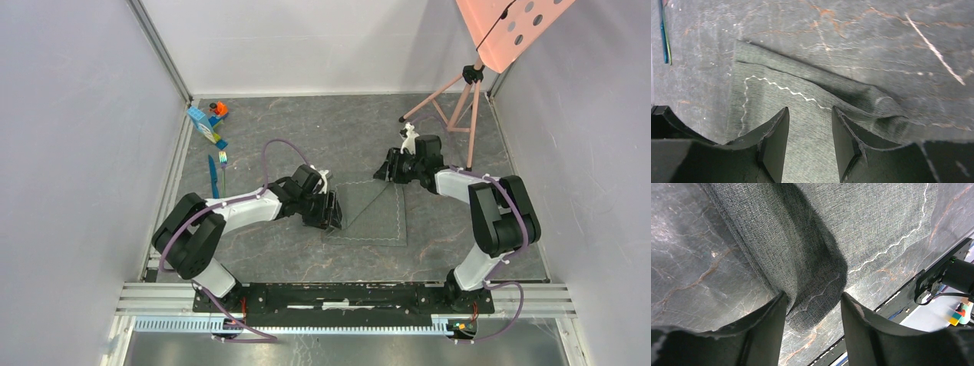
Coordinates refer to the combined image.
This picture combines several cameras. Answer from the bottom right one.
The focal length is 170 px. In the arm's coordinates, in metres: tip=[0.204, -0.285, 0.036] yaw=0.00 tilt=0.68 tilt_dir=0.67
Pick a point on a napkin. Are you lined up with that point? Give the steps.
Napkin: at (863, 225)
Spot straight below the gripper: (806, 289)
Offset right in the picture: about 0.082 m
Offset up in the picture: about 0.049 m
Picture right, in the arm's axes = (cos(yaw), sin(yaw)) = (cos(0.00), sin(0.00)) = (1.000, 0.000)
Picture up, in the arm's axes = (-sin(yaw), cos(yaw)) = (0.000, 1.000)
Move = offset right * picture right + offset up * picture up = 0.082 * (1.000, 0.000) + 0.049 * (0.000, 1.000) = (0.082, 0.049) m
Goal = tip + move = (0.204, -0.285) + (0.082, 0.049) = (0.286, -0.236) m
Distance to move = sqrt(0.082^2 + 0.049^2) = 0.096 m
Lined up (within 0.02 m)? 0.096 >= 0.02, so no
